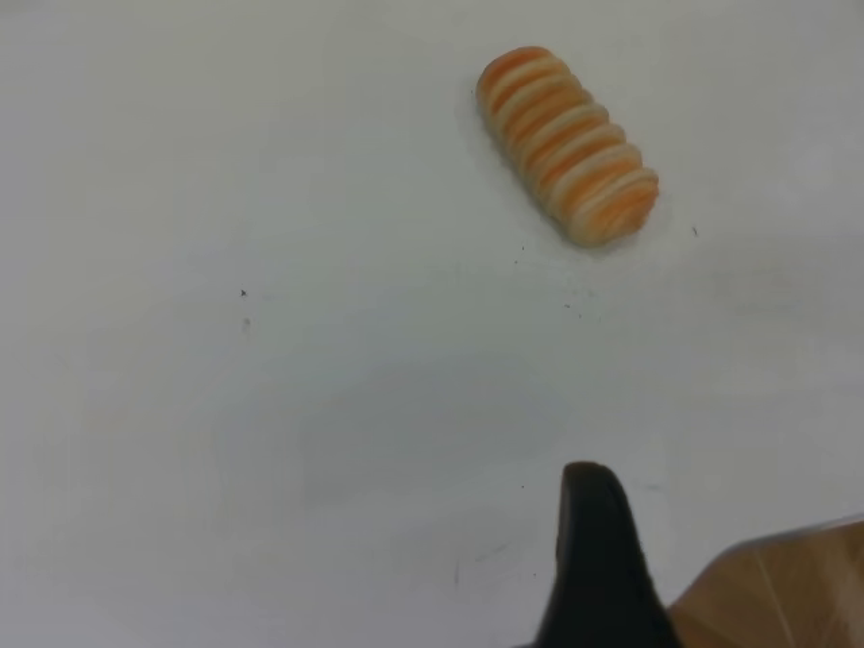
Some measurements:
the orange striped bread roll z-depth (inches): 19
